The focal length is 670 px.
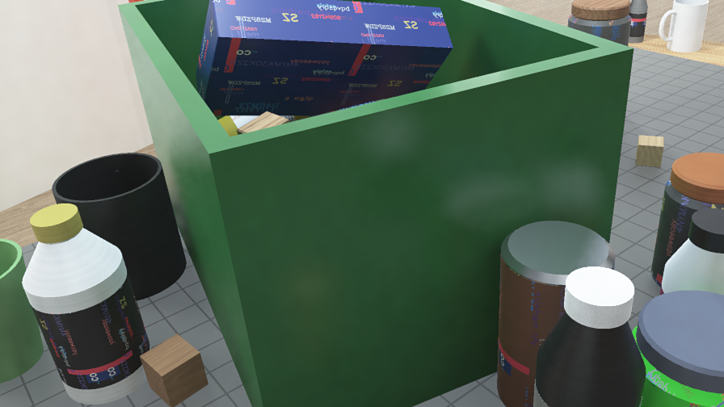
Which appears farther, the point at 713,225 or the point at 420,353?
the point at 420,353

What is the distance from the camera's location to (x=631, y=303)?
0.990ft

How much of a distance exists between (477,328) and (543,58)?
0.625ft

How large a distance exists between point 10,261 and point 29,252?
162mm

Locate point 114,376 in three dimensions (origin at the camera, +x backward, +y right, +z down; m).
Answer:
(-0.478, -0.177, 0.124)

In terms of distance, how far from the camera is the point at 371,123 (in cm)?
34.8

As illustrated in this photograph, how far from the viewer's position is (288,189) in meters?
0.344

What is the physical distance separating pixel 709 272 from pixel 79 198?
0.511 m

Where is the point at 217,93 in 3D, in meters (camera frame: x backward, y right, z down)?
(-0.494, -0.107, -0.082)

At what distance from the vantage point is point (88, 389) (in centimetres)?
47.7

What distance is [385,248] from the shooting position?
0.388 meters

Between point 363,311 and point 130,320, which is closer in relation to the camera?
point 363,311

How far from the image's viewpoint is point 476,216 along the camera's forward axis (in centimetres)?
40.7

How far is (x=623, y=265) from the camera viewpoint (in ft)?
1.897

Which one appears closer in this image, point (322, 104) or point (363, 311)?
point (363, 311)

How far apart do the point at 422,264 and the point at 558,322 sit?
101 mm

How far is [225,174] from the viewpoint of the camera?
1.069 ft
